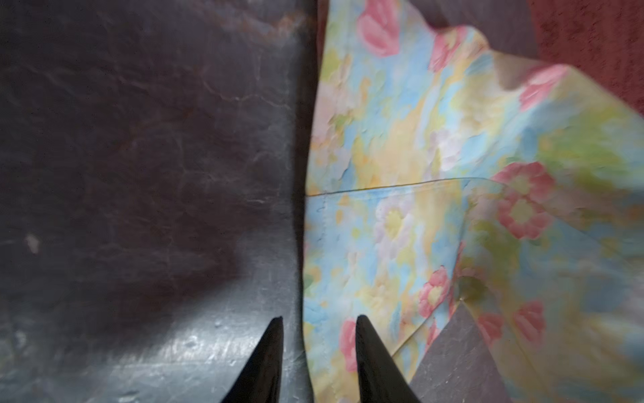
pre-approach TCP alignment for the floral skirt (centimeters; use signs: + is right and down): 14, -1
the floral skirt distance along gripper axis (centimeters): 13
